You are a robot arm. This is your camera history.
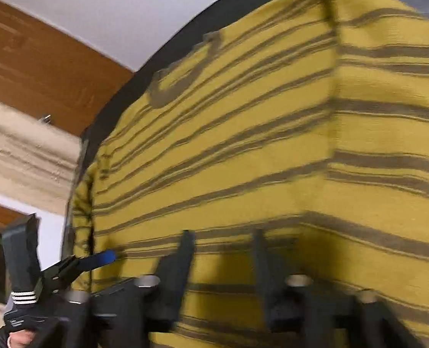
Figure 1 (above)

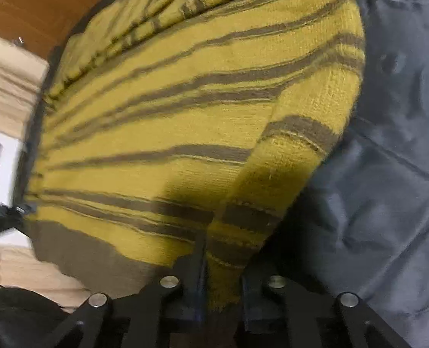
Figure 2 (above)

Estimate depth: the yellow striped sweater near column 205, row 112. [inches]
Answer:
6.8
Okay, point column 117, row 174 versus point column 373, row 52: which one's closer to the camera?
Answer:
point column 373, row 52
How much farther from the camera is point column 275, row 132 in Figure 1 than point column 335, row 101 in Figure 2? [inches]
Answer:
5.3
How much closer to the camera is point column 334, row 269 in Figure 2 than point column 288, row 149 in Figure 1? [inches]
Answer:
3.7
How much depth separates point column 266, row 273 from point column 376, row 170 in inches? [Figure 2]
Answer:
0.9
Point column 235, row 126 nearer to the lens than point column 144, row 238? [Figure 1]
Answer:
yes
